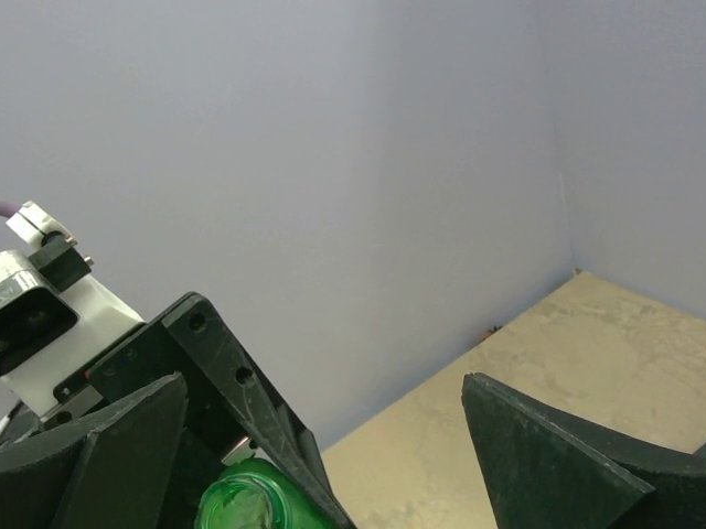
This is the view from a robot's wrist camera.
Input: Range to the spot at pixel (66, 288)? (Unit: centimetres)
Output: Approximately 20.5 centimetres.
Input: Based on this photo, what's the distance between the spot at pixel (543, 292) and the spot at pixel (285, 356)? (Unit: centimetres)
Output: Roughly 51.8 centimetres.
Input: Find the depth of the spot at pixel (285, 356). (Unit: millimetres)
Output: Somewhere near 750 millimetres.
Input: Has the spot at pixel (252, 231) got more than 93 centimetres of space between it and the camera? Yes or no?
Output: no
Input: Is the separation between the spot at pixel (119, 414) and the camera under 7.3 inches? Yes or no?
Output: yes
